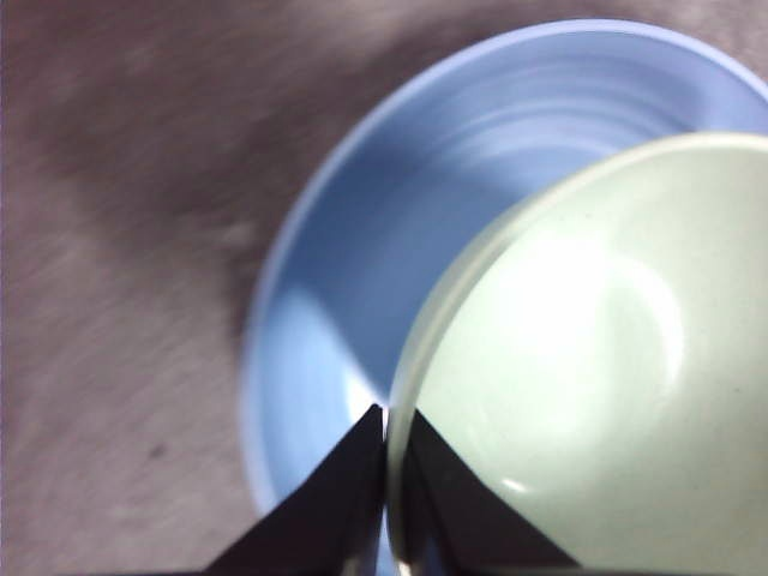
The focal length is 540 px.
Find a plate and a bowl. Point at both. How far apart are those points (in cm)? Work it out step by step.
Plate: at (347, 264), depth ≈ 16.2 cm
Bowl: at (576, 384), depth ≈ 17.0 cm
Gap in the image plane ≈ 8.0 cm
Depth gap = 17.0 - 16.2 = 0.8 cm
Straight-line distance = sqrt(gap in the image plane^2 + depth gap^2) = sqrt(8.0^2 + 0.8^2) = 8.0 cm
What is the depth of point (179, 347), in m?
0.16
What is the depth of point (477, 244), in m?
0.11
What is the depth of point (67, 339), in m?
0.16
